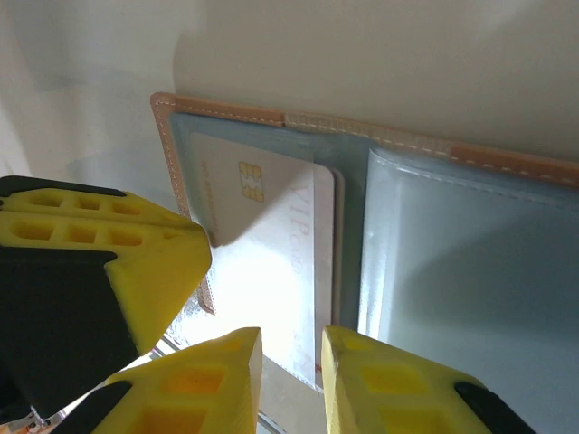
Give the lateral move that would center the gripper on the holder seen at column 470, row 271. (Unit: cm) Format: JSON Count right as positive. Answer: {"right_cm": 3.7}
